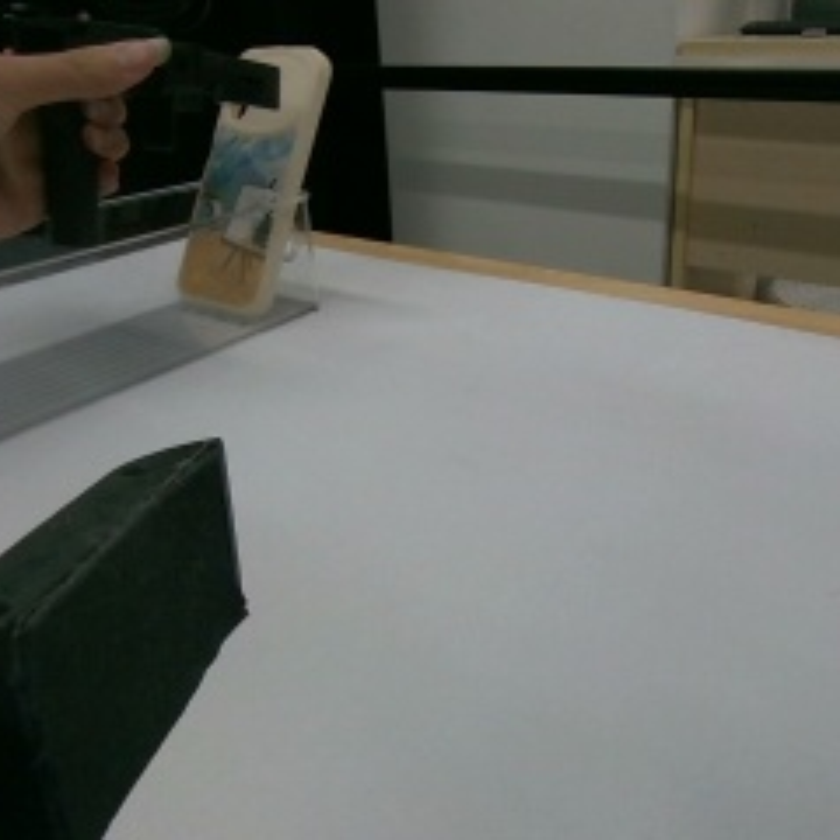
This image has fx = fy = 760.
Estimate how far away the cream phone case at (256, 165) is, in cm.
47.0
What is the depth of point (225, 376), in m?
0.407
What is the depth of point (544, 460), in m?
0.320
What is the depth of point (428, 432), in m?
0.346
